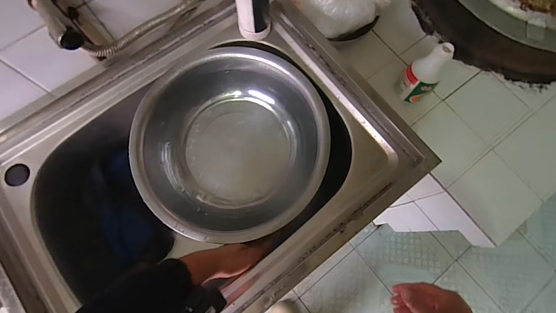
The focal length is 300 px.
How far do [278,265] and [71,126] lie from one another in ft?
1.453

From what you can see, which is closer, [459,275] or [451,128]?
[451,128]

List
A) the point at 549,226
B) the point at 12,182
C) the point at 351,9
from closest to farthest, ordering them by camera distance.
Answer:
the point at 12,182 < the point at 351,9 < the point at 549,226

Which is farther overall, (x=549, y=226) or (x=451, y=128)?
(x=549, y=226)

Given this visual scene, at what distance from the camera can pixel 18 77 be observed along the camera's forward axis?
1.617ft

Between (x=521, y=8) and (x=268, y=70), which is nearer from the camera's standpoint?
(x=268, y=70)

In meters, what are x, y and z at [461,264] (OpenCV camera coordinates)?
(0.805, 0.472, 1.298)

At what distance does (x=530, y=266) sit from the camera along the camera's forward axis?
50.88 inches

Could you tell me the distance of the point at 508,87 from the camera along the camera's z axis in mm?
725

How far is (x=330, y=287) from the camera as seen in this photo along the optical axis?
1222mm

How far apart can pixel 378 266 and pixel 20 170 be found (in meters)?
1.225

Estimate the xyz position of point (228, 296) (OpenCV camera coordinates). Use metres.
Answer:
(-0.075, 0.213, 0.450)

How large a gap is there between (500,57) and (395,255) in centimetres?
87.3

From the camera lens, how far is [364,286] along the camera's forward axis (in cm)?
121.1

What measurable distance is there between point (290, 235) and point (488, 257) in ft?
4.086

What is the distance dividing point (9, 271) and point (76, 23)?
0.392m

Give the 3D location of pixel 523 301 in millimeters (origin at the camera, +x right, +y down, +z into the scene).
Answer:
(1050, 619, 1263)

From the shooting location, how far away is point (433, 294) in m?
0.389

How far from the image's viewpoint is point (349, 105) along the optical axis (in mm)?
545

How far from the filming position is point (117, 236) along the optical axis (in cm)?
57.4

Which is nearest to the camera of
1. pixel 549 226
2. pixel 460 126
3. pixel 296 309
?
pixel 460 126

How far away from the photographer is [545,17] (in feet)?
2.145

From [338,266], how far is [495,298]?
689 mm
